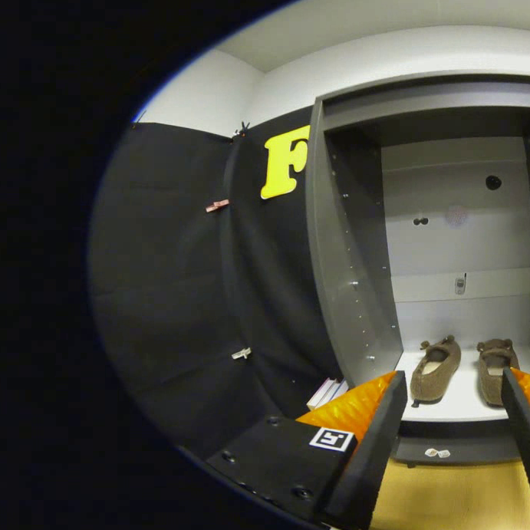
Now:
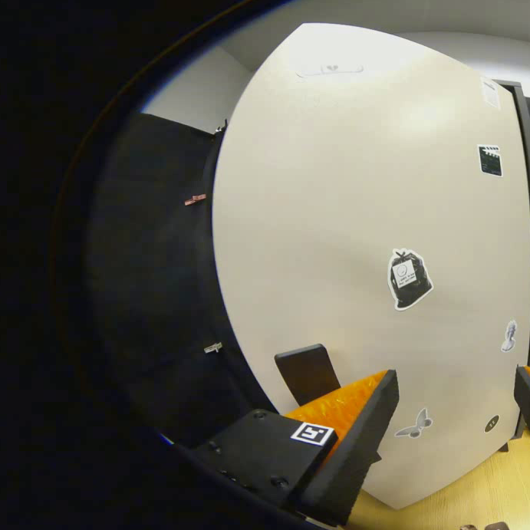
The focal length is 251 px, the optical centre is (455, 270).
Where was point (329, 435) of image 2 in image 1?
on the gripper
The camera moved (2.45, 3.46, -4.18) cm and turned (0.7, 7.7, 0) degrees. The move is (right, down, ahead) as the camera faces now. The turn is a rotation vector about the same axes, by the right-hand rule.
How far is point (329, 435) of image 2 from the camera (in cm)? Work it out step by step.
In image 1: it moves with the camera, so can't triangulate
Depth ~ 6.2 cm
